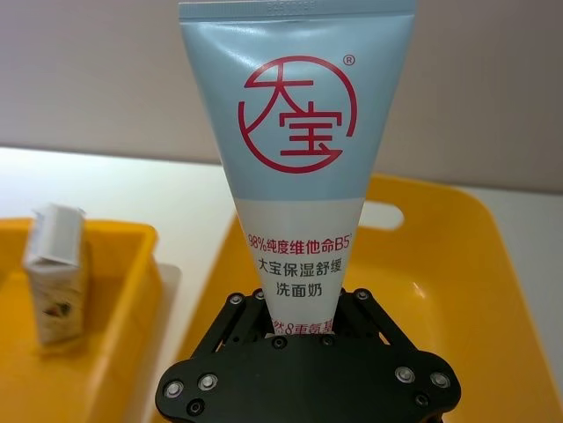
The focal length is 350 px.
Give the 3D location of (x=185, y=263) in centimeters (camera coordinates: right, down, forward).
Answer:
(-10.7, 5.8, 37.8)

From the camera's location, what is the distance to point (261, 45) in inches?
3.25

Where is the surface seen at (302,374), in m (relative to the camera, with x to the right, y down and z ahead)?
(0.006, 0.050, 0.106)

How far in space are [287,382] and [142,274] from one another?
0.214 meters

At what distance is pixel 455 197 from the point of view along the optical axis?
11.88 inches

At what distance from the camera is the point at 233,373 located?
10.8cm

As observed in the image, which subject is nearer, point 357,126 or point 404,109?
point 357,126

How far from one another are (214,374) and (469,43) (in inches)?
15.06

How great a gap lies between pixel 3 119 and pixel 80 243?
1.160 ft

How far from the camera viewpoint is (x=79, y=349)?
11.81 inches

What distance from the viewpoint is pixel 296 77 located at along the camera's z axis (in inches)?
3.33

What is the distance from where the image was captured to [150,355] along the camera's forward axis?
30.3 cm

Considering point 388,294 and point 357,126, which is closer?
point 357,126

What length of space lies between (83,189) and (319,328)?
1.416ft

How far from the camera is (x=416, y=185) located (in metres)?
0.303

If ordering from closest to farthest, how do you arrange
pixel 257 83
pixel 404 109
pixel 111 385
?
1. pixel 257 83
2. pixel 111 385
3. pixel 404 109

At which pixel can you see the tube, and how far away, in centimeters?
(298, 133), 9.0 centimeters

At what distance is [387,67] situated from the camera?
0.087 m
